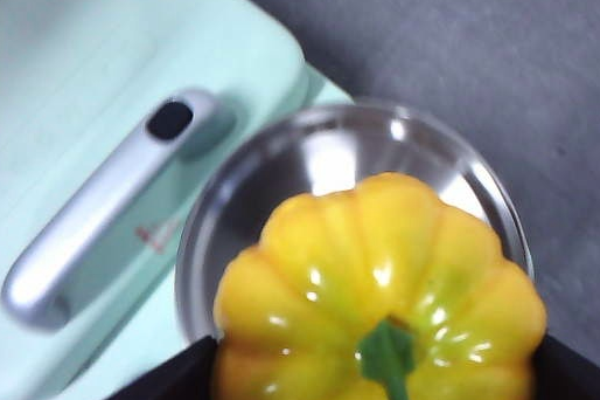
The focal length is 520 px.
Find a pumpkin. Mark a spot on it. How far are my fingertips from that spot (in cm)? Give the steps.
Where the fingertips would meet: at (376, 351), depth ≈ 12.3 cm
Pumpkin: at (379, 337), depth ≈ 9.5 cm
Ahead = object depth - fingertip depth = 9.5 - 12.3 = -2.8 cm
Right of the fingertips ≈ 0.0 cm
Down from the fingertips ≈ -0.9 cm
Distance = √(ahead² + right² + down²) = √((-2.8)² + 0.0² + (-0.9)²) = 2.9 cm
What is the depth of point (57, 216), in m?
0.237
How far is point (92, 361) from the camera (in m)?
0.296
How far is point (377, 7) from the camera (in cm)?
40.8
